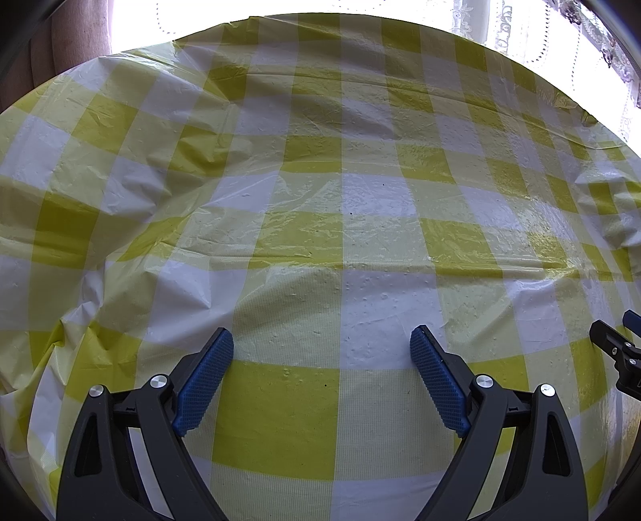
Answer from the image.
### Distance of the spot at pixel (481, 169) from the lens?
220 millimetres

### The spot at pixel (178, 344) or the spot at pixel (287, 223), which one's closer?
The spot at pixel (178, 344)

### What distance is the spot at pixel (228, 75) from the camera at?
222 millimetres

### What's the length of the vector from the spot at pixel (446, 253) to the spot at pixel (336, 247)?
76 millimetres

### Please report the distance between the lens and the spot at pixel (336, 247).
158 millimetres

### Estimate the distance between the camera and the spot at pixel (119, 211).
151 millimetres

